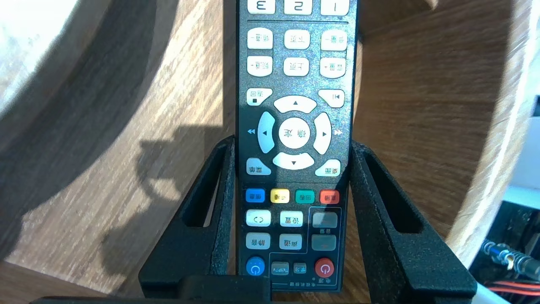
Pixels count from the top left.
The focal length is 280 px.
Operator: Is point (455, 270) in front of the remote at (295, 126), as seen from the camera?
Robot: Yes.
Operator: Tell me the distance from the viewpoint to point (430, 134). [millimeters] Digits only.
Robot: 144
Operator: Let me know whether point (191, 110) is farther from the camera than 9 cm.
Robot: Yes.
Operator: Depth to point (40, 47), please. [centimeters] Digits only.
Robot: 6.5
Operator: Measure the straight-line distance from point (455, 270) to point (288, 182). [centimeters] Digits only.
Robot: 6.1
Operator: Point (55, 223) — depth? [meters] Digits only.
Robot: 0.163
